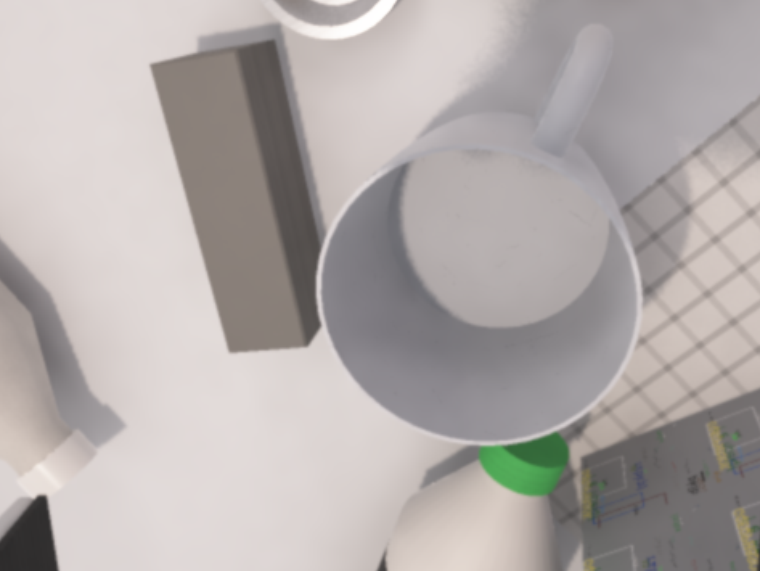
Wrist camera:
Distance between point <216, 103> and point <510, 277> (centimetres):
12.0
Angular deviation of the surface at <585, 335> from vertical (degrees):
4
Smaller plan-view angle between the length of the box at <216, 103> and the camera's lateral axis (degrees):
79
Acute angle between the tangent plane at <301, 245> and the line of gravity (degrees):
0
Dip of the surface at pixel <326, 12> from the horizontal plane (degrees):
48
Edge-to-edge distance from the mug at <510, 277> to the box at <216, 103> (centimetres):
2.4
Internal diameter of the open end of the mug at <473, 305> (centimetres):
8.9
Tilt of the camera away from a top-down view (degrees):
26
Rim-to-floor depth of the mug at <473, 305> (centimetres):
7.2
